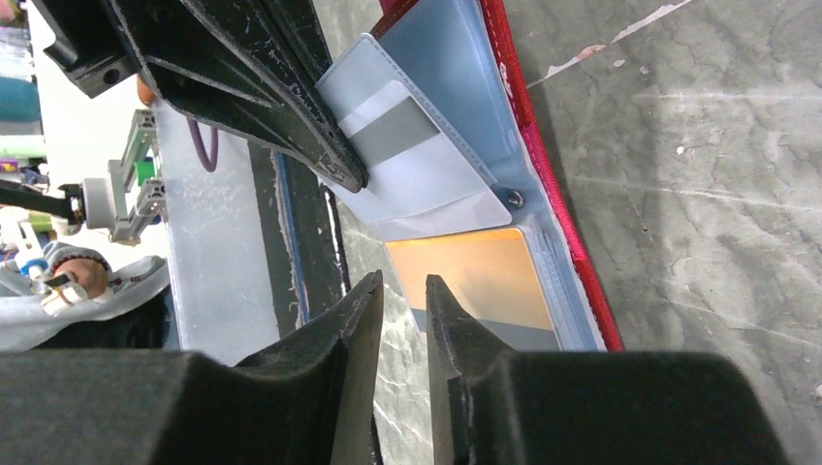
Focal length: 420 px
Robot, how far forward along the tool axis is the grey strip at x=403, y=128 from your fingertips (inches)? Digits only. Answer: 0.9
